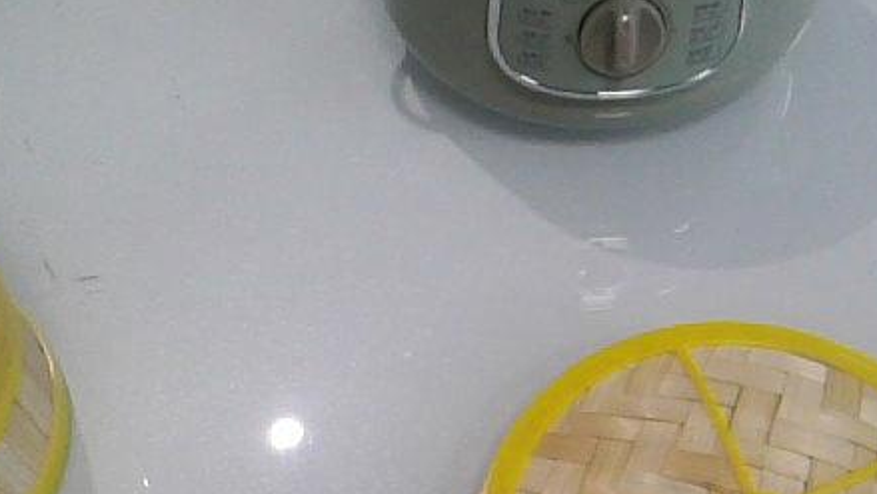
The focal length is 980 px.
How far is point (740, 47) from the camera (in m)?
0.489
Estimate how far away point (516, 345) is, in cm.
47.4
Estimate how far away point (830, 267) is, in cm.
49.4
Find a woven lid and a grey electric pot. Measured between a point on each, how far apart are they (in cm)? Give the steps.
Woven lid: pixel (766, 455), depth ≈ 40.1 cm
Grey electric pot: pixel (566, 25), depth ≈ 45.8 cm
Difference in the image plane ≈ 20.9 cm
Depth difference = 45.8 - 40.1 = 5.7 cm
Straight-line distance = √(difference in the image plane² + depth difference²) = √(20.9² + 5.7²) = 21.7 cm
